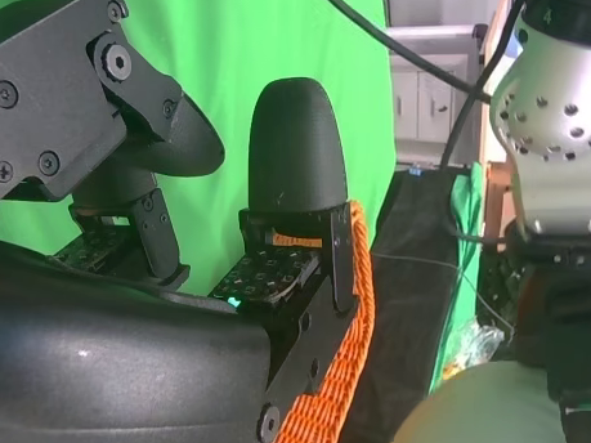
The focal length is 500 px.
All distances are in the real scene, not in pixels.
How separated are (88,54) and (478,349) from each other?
1159 millimetres

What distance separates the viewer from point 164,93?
132mm

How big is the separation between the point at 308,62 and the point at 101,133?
420 mm

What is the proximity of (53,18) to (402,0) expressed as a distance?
2669 millimetres

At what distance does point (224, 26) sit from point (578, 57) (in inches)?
9.17

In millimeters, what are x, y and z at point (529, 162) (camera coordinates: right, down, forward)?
(128, -32, 277)

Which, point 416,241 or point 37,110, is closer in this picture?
point 37,110

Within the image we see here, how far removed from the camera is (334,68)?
0.572 m

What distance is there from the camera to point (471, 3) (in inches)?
92.68

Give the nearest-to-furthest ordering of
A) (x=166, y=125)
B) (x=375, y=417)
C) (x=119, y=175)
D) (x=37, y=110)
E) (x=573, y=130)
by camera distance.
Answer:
(x=37, y=110)
(x=166, y=125)
(x=119, y=175)
(x=573, y=130)
(x=375, y=417)

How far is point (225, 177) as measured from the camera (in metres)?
0.386

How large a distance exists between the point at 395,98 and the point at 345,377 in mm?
2089

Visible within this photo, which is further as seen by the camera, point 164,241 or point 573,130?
point 573,130

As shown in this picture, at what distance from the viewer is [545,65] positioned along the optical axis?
0.250 m

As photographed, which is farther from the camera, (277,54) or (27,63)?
(277,54)

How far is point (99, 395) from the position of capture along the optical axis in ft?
0.244

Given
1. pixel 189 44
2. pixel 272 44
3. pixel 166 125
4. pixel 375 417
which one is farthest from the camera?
pixel 375 417

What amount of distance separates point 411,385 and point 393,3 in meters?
2.070

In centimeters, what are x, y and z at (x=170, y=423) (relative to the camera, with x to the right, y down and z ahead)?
(-2.2, 3.5, 8.7)

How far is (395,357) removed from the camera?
3.507ft

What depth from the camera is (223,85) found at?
37.2cm

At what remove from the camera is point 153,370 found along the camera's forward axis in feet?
0.272

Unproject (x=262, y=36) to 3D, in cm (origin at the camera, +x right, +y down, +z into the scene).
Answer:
(-2.8, -15.4, 41.4)
